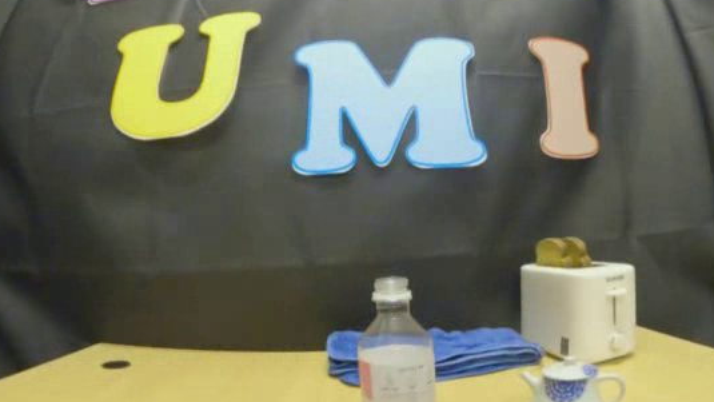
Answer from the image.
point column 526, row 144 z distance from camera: 68.2 cm
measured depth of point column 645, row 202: 62.1 cm
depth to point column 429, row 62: 71.7 cm
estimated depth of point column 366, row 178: 69.6 cm
